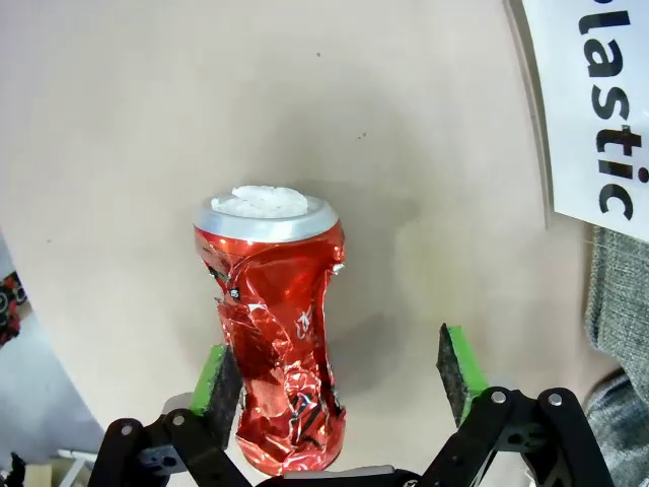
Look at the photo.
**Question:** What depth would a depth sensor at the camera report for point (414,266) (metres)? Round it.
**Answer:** 0.16 m

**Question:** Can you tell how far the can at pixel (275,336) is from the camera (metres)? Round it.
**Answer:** 0.13 m

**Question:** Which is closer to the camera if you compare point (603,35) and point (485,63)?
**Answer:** point (603,35)

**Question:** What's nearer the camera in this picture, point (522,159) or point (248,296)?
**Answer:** point (248,296)

